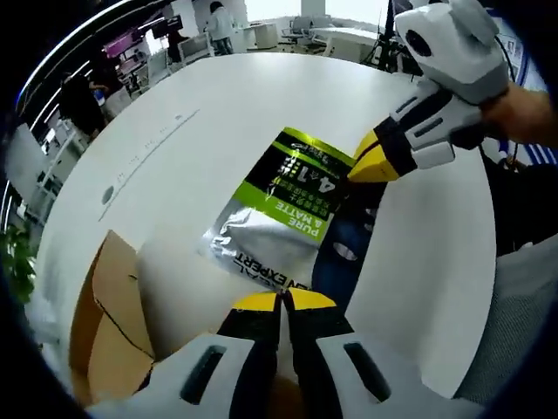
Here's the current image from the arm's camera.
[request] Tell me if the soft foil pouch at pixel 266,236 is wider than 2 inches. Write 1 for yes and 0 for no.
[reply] 1
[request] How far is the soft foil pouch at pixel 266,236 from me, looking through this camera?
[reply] 14.8 centimetres.
